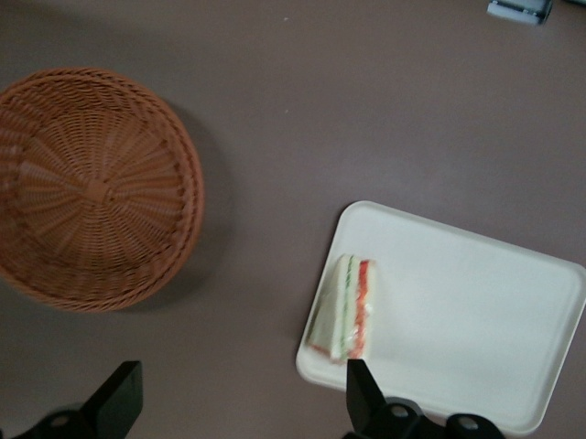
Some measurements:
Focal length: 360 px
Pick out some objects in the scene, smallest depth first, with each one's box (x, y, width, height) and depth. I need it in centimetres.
- brown wicker basket: [0, 69, 203, 243], 46.7 cm
- white tray: [297, 201, 289, 234], 50.0 cm

